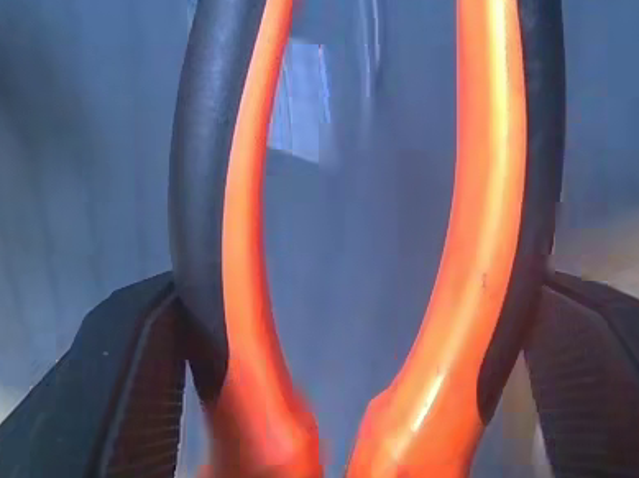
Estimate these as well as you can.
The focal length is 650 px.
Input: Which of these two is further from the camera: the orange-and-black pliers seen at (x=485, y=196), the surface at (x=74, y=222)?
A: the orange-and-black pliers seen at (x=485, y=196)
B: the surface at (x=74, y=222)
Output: B
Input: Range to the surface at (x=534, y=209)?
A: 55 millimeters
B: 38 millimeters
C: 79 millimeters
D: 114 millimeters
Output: C
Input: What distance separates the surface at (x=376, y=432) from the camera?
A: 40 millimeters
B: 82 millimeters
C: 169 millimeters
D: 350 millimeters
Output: B
